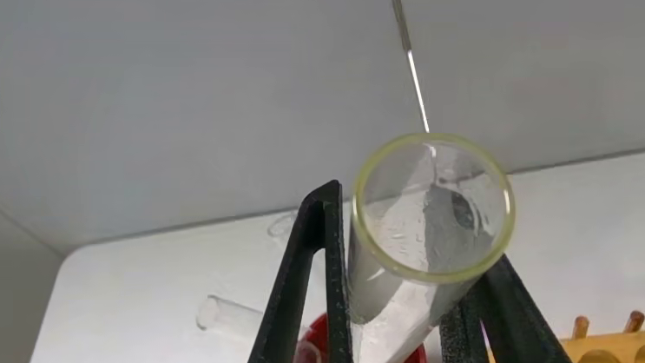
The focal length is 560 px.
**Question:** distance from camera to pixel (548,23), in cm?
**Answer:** 36.2 cm.

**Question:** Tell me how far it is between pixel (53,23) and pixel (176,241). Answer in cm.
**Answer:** 24.7 cm.

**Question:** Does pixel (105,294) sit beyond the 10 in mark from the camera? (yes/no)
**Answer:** Yes.

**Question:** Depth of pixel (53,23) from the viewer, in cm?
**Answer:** 37.3 cm.

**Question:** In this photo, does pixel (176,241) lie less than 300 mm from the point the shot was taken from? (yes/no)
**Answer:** No.

